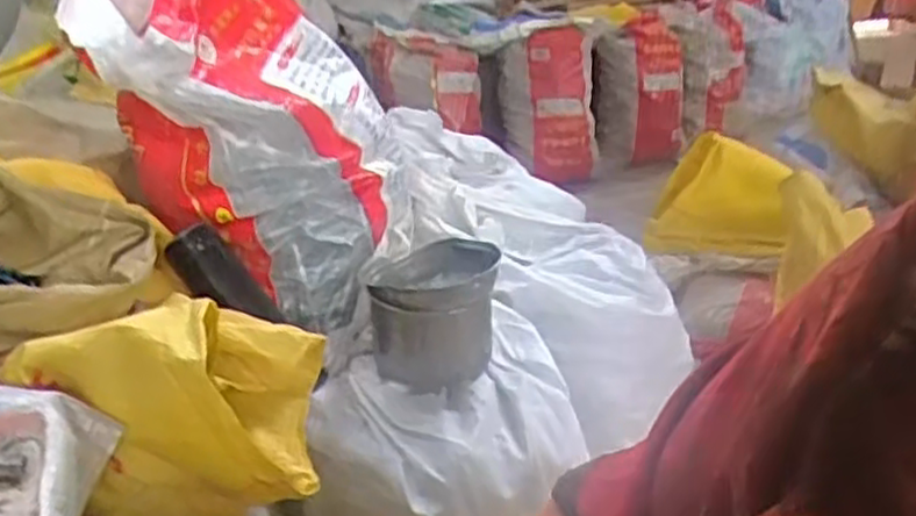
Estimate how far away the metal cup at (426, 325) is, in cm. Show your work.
Edge pixels: (436, 241), (436, 393)
True size ≈ 17.2 cm
Apparent size = 393 − 241 = 152 px
Focal length ≈ 840 px
Distance from the camera = focal length × true size ÷ apparent size = 840 × 17.2 ÷ 152 = 95.1 cm
